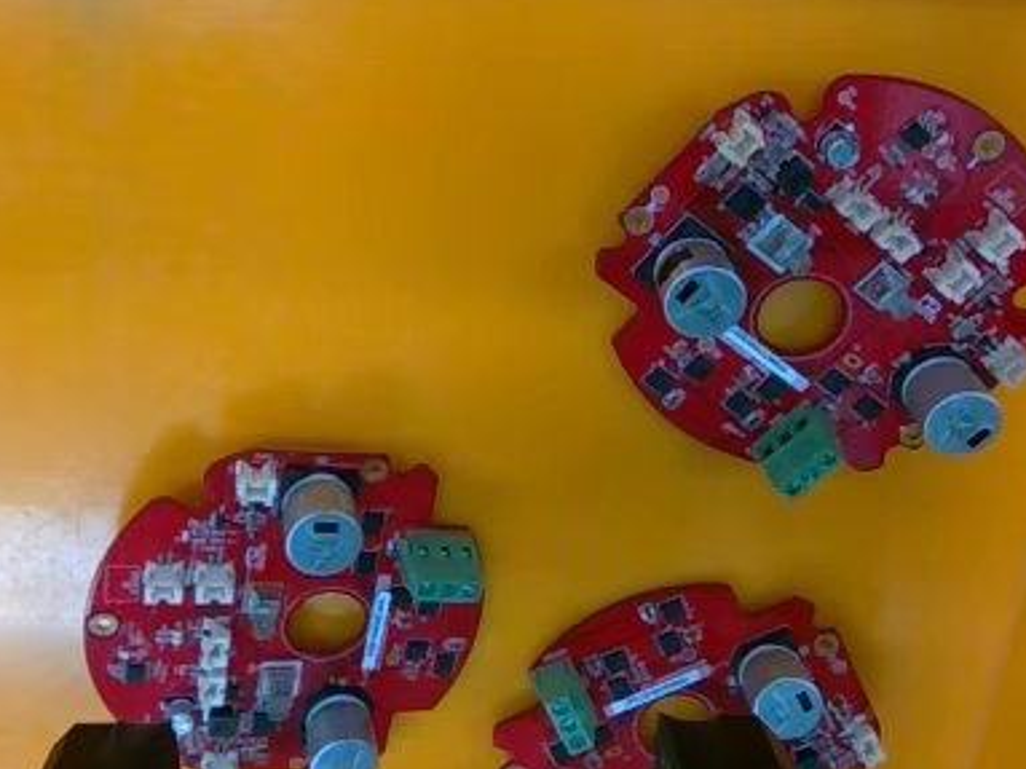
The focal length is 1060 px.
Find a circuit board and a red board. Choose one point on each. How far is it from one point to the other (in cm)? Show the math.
Circuit board: at (207, 622), depth ~ 23.8 cm
Red board: at (944, 170), depth ~ 20.7 cm
Gap in the image plane ~ 18.2 cm
Depth gap = 23.8 - 20.7 = 3.1 cm
Total distance = sqrt(gap in the image plane**2 + depth gap**2) = sqrt(18.2**2 + 3.1**2) = 18.5 cm
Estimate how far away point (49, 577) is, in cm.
24.7
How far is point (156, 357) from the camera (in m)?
0.228
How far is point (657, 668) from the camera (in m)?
0.257
